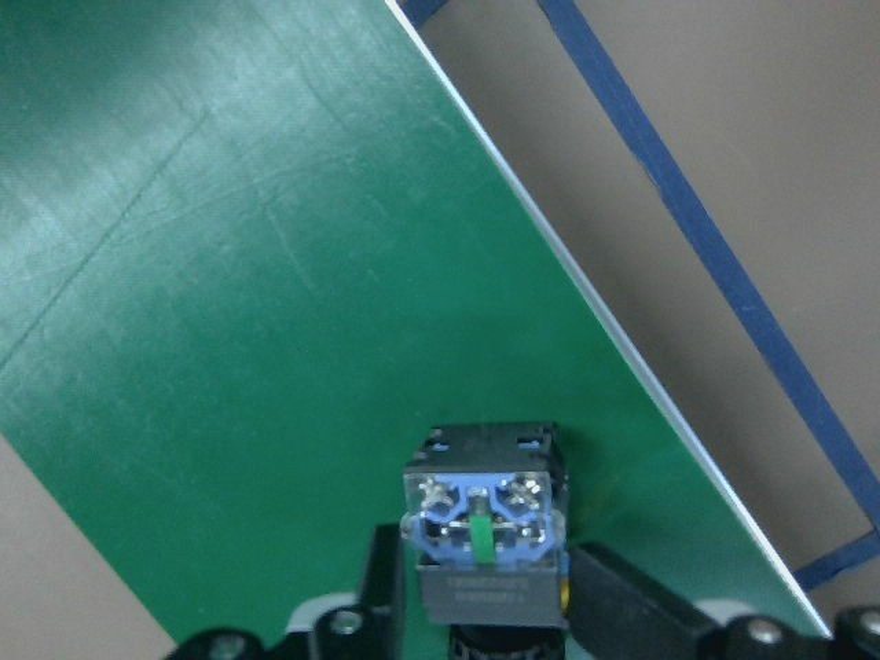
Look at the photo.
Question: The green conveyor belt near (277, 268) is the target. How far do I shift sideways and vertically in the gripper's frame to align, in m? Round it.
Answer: left: 0.05 meters / up: 0.07 meters

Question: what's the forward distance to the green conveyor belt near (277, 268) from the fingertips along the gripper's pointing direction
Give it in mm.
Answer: 5 millimeters

